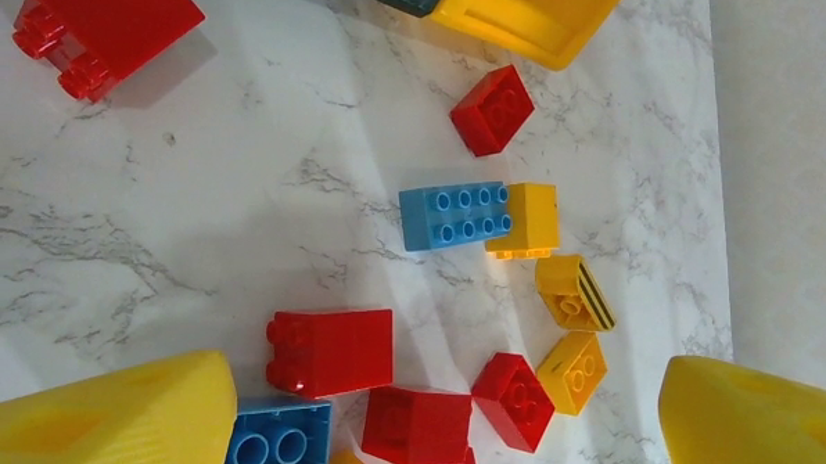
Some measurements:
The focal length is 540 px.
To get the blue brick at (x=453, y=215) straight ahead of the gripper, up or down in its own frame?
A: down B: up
A: down

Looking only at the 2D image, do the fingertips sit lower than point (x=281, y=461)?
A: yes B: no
B: no

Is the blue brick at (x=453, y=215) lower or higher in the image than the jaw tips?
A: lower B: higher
B: higher

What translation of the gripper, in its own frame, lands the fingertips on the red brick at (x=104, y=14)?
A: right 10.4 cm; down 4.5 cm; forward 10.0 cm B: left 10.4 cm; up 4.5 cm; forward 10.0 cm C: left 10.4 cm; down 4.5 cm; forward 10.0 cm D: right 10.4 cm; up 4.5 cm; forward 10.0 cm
B: left 10.4 cm; up 4.5 cm; forward 10.0 cm

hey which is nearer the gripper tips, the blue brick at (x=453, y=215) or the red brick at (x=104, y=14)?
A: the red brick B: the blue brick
A: the red brick

